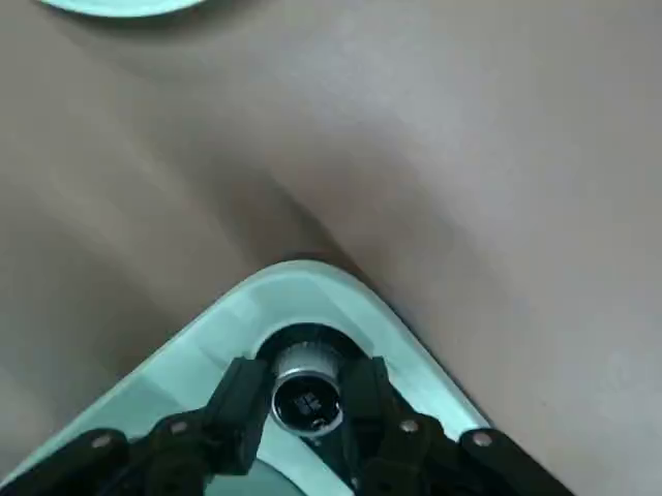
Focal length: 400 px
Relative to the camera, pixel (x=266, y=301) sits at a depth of 170 mm.
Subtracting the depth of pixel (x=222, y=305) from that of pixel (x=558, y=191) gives 30 mm.
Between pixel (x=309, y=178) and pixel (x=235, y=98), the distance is 54 mm.
